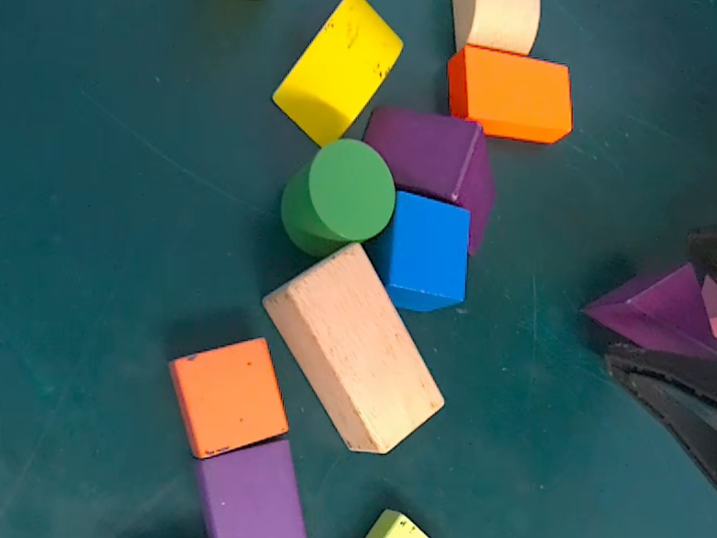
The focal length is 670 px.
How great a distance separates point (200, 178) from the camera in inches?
9.21

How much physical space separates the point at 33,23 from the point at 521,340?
196 millimetres

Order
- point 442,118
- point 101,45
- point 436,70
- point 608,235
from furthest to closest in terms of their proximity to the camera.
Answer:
point 608,235, point 436,70, point 442,118, point 101,45

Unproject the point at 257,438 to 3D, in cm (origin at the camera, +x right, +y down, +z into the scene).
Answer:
(-3.2, 5.2, 21.3)

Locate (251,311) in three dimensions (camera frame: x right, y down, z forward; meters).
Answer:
(-0.036, 0.016, 0.234)

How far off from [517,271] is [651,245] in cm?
7.8

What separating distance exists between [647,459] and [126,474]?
22.3cm

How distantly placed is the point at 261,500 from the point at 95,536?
0.051 metres

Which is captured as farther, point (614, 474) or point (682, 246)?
point (682, 246)

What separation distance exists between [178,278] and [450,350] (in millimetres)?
104

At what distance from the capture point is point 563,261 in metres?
0.289

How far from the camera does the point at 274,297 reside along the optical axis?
22.3 cm

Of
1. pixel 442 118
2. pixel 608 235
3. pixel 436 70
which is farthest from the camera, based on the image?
pixel 608 235

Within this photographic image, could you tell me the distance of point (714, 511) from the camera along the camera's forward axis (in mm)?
305

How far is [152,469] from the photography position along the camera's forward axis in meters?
0.213

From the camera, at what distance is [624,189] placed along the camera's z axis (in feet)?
1.011

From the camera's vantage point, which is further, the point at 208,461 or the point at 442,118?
the point at 442,118

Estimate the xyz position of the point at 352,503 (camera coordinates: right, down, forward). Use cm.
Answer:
(-0.2, 8.1, 23.7)

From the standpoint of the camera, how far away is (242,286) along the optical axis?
0.234 meters

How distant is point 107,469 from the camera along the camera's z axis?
0.683 ft

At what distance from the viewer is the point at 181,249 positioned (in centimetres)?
22.8

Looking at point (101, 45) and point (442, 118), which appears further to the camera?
point (442, 118)

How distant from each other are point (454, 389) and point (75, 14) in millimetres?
171
